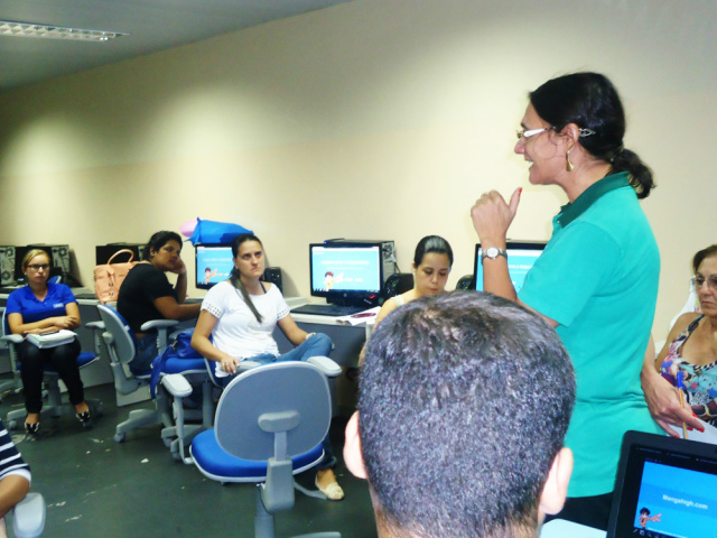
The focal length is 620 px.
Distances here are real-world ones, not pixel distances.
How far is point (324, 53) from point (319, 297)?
5.83ft

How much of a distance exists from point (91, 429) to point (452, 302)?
14.5 ft

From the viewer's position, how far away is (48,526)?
297cm

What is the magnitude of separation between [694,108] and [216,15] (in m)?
3.27

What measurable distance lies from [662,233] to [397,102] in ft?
6.08

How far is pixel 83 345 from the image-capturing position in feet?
18.3

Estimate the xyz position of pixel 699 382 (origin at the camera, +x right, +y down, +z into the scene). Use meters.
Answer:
(1.28, 0.43, 2.32)

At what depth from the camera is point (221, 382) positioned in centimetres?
340

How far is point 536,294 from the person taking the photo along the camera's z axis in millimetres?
1076

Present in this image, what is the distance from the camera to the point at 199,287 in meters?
5.18

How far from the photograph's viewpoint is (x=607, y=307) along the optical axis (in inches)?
43.4

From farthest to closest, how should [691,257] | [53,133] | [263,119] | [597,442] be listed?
[53,133], [263,119], [691,257], [597,442]

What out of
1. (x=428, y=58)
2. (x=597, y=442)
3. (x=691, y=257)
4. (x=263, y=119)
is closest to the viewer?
(x=597, y=442)

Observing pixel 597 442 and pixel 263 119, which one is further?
pixel 263 119

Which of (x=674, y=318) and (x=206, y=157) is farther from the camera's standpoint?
(x=206, y=157)

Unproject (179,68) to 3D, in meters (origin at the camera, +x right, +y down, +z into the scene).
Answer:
(-1.56, -1.75, 5.40)

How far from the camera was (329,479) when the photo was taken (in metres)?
3.22

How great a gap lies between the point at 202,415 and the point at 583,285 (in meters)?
3.48

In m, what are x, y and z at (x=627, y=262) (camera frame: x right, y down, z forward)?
(0.47, -0.01, 1.09)

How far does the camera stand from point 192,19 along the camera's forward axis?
4.63 m

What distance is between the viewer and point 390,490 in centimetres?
56

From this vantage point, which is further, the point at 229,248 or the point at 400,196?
the point at 229,248

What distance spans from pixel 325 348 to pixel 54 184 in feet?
16.9
